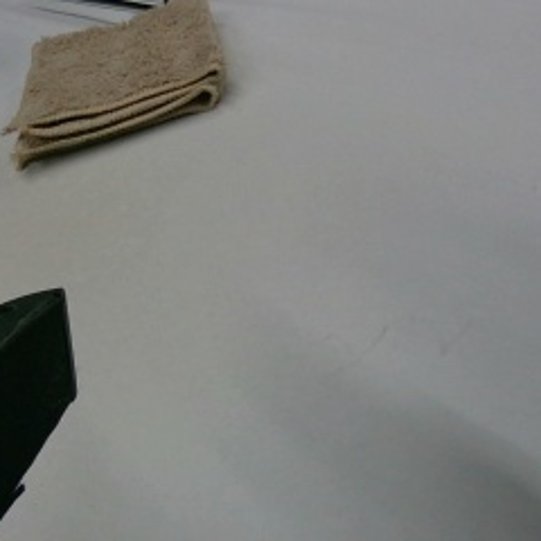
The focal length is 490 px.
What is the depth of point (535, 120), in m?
0.201
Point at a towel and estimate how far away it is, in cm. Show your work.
Pixel: (125, 75)
Opposite edges: (21, 107), (219, 45)
Size in the image = sqrt((219 - 21)^2 + (107 - 45)^2) = 207 px
Physical size ≈ 12.7 cm
Depth = focal length * physical size / size in the image = 490 * 12.7 / 207 = 30.1 cm
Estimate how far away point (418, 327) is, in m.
0.154
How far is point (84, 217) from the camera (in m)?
0.235
